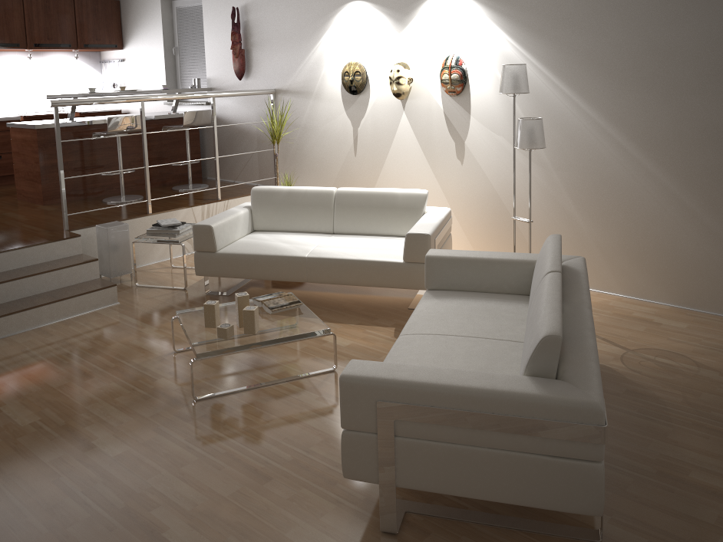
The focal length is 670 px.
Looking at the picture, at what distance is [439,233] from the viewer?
4.74 meters

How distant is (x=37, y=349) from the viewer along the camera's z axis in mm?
4293

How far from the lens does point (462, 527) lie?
262cm

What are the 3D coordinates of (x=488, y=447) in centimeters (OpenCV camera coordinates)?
(43, 58, 239)

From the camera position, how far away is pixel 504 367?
292cm

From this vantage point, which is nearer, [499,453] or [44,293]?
[499,453]

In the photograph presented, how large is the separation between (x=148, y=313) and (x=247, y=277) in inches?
28.6

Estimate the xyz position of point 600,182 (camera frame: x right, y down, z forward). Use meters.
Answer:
(1.71, -0.63, 4.76)

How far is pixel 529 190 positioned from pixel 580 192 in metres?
0.60

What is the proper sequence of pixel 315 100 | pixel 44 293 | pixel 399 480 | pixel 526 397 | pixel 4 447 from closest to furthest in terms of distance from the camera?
1. pixel 526 397
2. pixel 399 480
3. pixel 4 447
4. pixel 44 293
5. pixel 315 100

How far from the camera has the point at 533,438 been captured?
2.33 m

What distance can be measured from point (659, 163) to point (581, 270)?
1.42 metres

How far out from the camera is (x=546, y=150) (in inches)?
195

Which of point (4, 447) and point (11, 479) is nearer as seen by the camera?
point (11, 479)

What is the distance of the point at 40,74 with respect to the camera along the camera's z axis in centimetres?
838

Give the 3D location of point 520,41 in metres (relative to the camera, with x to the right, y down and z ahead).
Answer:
(1.20, -1.72, 4.87)

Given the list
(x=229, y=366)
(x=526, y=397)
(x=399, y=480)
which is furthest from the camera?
(x=229, y=366)

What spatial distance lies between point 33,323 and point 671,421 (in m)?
3.90

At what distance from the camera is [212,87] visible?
24.4 ft

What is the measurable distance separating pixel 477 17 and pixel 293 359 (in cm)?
299

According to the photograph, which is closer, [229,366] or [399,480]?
[399,480]

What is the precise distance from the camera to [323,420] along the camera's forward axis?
3368 mm

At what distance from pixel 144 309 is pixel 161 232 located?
0.70 m
